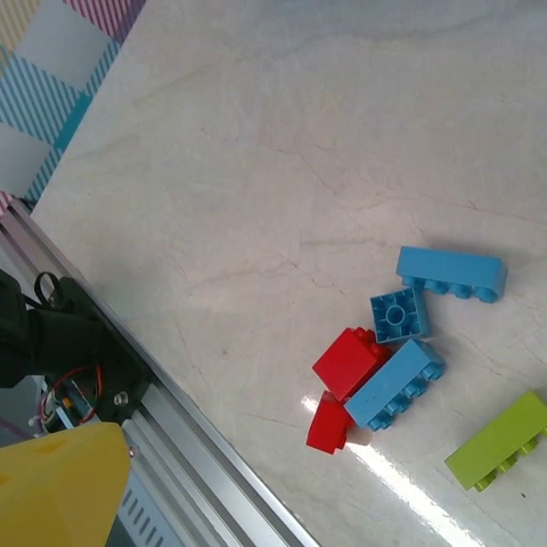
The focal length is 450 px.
<question>From the camera's view, which side of the light blue brick seen at x=400, y=312 should you push, right or left, to slide it away from the lime green brick seen at x=509, y=438?</question>
<answer>right</answer>
<question>Of the right or left border of the picture, which does the light blue brick seen at x=400, y=312 sit nearer to?</question>
<answer>right</answer>
<question>For someone standing in front of the camera and facing it, is the lime green brick seen at x=509, y=438 to their left or right?</question>
<answer>left</answer>
